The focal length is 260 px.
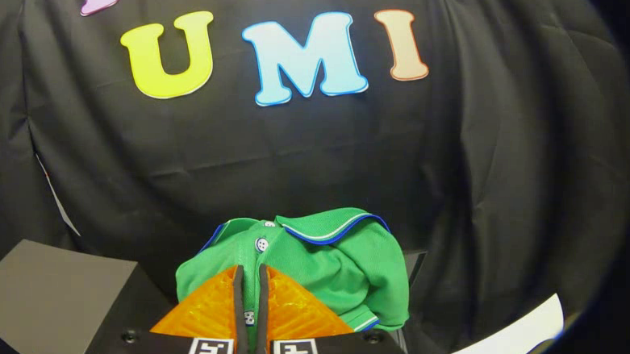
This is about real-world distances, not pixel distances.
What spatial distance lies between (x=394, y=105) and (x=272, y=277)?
0.886 meters

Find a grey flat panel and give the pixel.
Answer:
(49, 301)

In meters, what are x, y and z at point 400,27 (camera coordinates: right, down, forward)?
(0.339, -0.591, 0.762)

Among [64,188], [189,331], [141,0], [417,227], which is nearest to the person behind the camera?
[189,331]

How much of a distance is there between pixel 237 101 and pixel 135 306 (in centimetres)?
72.9

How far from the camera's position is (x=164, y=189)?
2.776 feet

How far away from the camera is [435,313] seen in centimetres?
99.9

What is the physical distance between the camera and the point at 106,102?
0.657m

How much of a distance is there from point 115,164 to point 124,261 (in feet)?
1.996

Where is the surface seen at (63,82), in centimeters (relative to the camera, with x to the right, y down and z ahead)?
(-86.0, -38.2, 54.7)

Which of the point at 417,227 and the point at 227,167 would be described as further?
the point at 417,227

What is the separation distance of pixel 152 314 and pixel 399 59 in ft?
3.491

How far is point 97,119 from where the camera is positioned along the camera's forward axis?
2.186 feet

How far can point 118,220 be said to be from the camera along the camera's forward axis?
82.3cm

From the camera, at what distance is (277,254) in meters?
0.150

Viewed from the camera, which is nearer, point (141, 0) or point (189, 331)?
point (189, 331)

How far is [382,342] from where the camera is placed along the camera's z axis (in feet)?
0.233

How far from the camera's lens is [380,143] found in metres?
0.927
